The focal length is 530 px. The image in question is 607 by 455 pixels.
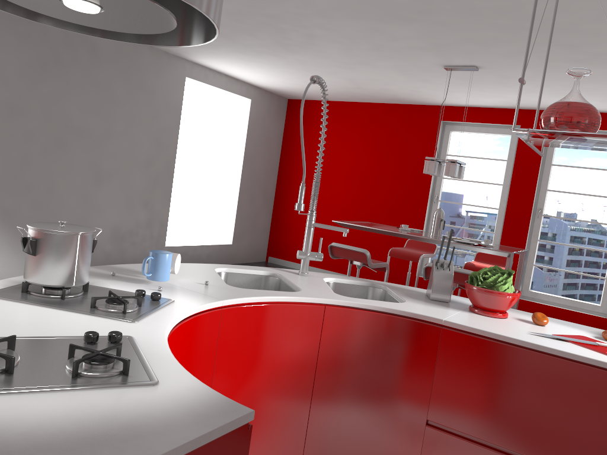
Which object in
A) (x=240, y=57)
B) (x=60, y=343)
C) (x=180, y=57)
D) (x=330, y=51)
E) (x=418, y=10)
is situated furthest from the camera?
(x=180, y=57)

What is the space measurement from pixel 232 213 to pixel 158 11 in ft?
21.3

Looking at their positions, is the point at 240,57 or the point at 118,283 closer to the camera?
the point at 118,283

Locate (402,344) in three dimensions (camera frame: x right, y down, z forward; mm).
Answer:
(387, 459, 2060)

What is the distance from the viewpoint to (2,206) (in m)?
4.79

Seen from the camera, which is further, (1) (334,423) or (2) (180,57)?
(2) (180,57)

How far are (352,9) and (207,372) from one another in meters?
2.94

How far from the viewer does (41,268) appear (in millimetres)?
1494

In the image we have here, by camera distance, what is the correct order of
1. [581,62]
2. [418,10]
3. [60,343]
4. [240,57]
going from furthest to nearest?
[240,57] → [581,62] → [418,10] → [60,343]

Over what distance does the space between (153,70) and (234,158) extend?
199 cm

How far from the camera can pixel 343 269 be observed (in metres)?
7.72

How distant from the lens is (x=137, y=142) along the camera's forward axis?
5.95m

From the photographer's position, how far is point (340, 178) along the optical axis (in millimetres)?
7752

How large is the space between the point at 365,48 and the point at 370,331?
133 inches

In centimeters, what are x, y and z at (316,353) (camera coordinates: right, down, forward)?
(5, 50, 208)

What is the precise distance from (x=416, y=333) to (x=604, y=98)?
4511mm

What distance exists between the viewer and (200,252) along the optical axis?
23.4 feet

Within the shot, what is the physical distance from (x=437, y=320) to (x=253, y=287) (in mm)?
886

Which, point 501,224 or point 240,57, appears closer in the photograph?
point 240,57

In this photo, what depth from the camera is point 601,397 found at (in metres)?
1.72

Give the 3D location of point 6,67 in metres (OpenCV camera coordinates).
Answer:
(-2.61, -1.41, 4.63)

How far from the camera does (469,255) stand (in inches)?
271

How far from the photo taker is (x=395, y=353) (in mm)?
2071
